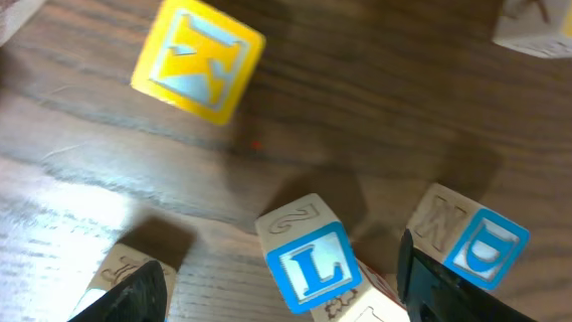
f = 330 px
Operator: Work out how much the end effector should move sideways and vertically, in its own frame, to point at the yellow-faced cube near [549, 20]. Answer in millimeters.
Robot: right 101 mm and up 69 mm
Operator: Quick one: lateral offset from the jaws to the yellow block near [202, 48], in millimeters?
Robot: left 21 mm
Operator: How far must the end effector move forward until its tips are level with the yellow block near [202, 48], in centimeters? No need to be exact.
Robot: 3 cm
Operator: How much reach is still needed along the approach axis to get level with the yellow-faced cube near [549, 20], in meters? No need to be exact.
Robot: 0.06 m
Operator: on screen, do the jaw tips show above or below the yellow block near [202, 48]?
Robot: below
